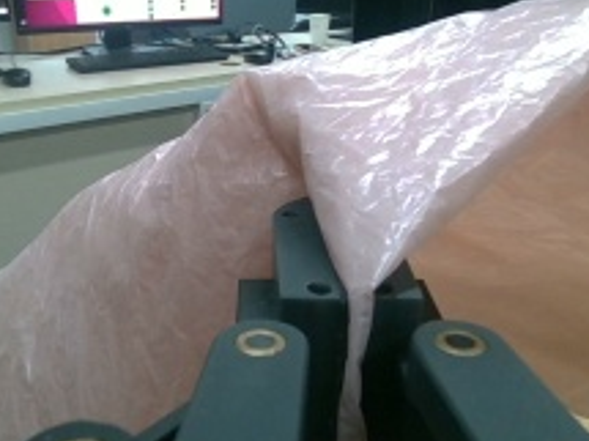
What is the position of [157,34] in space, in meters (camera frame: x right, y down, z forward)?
(-0.430, -0.584, 1.830)

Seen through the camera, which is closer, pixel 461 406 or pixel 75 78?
pixel 461 406

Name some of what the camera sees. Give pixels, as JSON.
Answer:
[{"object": "pink bag", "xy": [447, 119]}]

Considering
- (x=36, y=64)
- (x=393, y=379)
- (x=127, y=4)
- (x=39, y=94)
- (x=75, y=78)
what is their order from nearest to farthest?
(x=393, y=379) → (x=39, y=94) → (x=75, y=78) → (x=36, y=64) → (x=127, y=4)

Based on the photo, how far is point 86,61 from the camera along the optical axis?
1.508 m

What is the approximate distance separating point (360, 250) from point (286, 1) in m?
5.859

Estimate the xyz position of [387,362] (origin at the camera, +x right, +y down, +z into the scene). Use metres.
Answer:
(0.012, 0.019, 0.081)

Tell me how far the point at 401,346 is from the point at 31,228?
1.398 meters

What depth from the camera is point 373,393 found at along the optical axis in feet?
0.271

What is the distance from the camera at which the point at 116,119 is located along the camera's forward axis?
4.440 feet

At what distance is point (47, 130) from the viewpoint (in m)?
1.261

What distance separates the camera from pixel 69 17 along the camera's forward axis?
154.8cm

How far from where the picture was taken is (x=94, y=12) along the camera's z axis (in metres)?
1.583

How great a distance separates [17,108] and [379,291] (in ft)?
4.203

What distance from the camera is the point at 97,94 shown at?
1307mm

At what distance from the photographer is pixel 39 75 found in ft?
4.639

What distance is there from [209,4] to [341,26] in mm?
571

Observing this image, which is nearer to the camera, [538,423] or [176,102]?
[538,423]
